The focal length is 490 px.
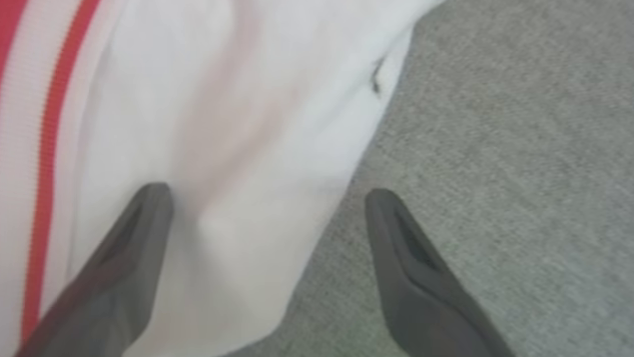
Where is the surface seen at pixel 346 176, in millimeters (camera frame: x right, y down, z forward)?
(6, -1, 107)

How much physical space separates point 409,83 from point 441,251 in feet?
0.133

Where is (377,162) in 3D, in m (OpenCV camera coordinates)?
(0.014, -0.004, 0.119)

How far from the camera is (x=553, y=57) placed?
0.445ft

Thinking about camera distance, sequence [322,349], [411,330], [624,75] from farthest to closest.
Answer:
1. [624,75]
2. [322,349]
3. [411,330]

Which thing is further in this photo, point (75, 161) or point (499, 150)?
point (499, 150)

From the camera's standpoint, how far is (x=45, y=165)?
94mm

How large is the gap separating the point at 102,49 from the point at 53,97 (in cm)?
1.4

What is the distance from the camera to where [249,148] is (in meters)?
0.097

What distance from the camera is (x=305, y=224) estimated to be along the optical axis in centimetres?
10.4

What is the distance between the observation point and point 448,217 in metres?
0.122

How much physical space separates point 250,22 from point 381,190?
0.045 meters

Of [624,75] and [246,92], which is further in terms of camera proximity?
[624,75]

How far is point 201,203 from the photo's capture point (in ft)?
0.324

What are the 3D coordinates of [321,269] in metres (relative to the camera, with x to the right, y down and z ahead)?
(0.001, 0.020, 0.113)

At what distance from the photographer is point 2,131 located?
0.090 metres

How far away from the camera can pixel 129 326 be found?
0.080 meters

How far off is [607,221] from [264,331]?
0.291 feet

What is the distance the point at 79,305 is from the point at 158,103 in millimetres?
46

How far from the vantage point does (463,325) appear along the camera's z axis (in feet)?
0.255

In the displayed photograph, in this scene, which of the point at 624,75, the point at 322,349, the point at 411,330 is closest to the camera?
the point at 411,330

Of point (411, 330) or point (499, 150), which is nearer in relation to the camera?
point (411, 330)
